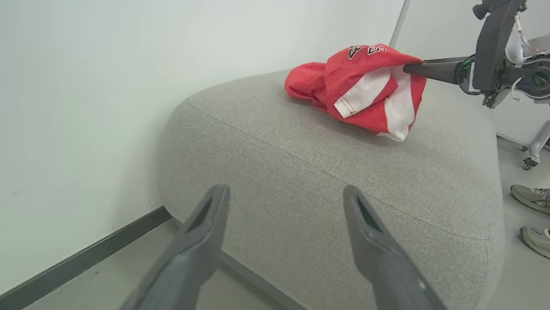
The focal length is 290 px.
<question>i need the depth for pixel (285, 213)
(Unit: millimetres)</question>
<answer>approx. 392 millimetres</answer>
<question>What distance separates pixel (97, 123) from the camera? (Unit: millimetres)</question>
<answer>approx. 443 millimetres</answer>
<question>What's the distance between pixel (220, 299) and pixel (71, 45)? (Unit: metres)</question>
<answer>approx. 0.466 metres</answer>
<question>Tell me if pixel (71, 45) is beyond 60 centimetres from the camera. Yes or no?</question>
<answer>no</answer>
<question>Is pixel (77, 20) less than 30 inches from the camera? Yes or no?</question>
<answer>yes</answer>
